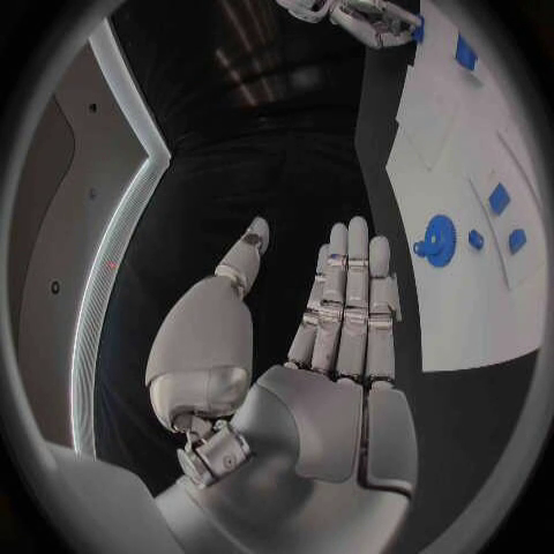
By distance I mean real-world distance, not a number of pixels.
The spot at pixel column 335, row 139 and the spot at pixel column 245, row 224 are 79.9 cm apart.
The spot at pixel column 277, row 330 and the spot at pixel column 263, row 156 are 89.5 cm apart.
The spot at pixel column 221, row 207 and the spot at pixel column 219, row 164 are 38.3 cm apart.
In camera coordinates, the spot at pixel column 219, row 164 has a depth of 101.1 cm.
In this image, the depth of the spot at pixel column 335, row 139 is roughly 89.5 cm.
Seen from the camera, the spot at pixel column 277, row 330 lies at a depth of 61.8 cm.
